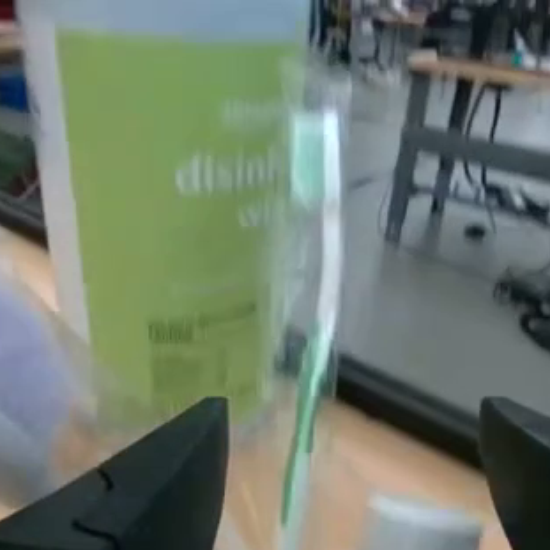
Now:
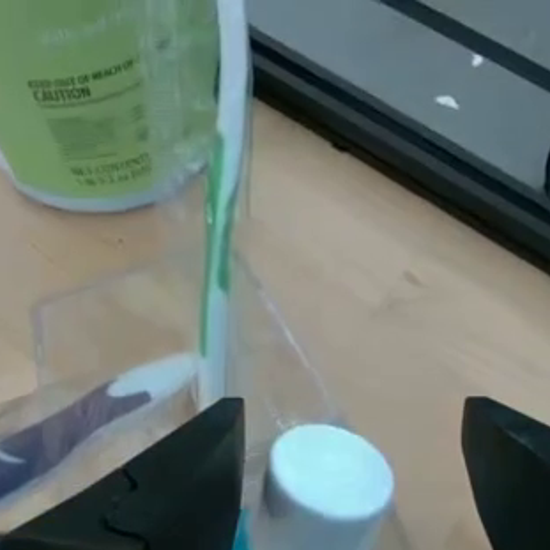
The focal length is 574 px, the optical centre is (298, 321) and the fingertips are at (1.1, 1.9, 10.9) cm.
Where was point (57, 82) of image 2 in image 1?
[170, 325]
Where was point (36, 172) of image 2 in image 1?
[124, 408]
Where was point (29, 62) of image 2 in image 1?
[154, 307]
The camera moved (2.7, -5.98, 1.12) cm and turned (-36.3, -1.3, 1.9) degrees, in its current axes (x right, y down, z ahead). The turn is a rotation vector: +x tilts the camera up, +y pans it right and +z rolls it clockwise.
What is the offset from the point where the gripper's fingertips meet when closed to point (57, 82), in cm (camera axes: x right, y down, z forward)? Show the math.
Same point in image 1: (170, 325)
Lens distortion: small
With the camera's turn undone = (170, 325) rotated by (36.3, 1.3, -1.9) degrees = (149, -87)
Disparity in y = -87 - 82 = -169 px
Pixels from centre = -87 - 321 = -408 px
Depth = (focal length * move down - pixels from centre * move ahead) / disparity = (574 * (-5.98) - (-408) * 1.12) / (-169) = (-3432.52 - (-456.96)) / (-169) = -2975.56 / (-169) = 17.6 cm
Right of the camera = (x - centre x) * depth / focal length = (57 - 298) * 17.6 / 574 = -7.4 cm
Down from the camera = (y - centre y) * depth / focal length = (82 - 321) * 17.6 / 574 = -7.3 cm
From the fingertips = (right, down, depth) - fingertips = (-7.4, -7.3, 17.6) - (1.1, 1.9, 10.9) = (-8.5, -9.2, 6.7) cm
Between the fingers? no
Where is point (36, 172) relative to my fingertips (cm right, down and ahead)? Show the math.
Same point in image 1: (124, 408)
Lens distortion: small
With the camera's turn undone = (124, 408) rotated by (36.3, 1.3, -1.9) degrees = (117, 27)
Disparity in y = 27 - 172 = -145 px
Pixels from centre = 27 - 321 = -294 px
Depth = (focal length * move down - pixels from centre * move ahead) / disparity = (574 * (-5.98) - (-294) * 1.12) / (-145) = (-3432.52 - (-329.28)) / (-145) = -3103.24 / (-145) = 21.4 cm
Right of the camera = (x - centre x) * depth / focal length = (36 - 298) * 21.4 / 574 = -9.8 cm
Down from the camera = (y - centre y) * depth / focal length = (172 - 321) * 21.4 / 574 = -5.6 cm
From the fingertips = (right, down, depth) - fingertips = (-9.8, -5.6, 21.4) - (1.1, 1.9, 10.9) = (-10.9, -7.5, 10.5) cm
Between the fingers? no
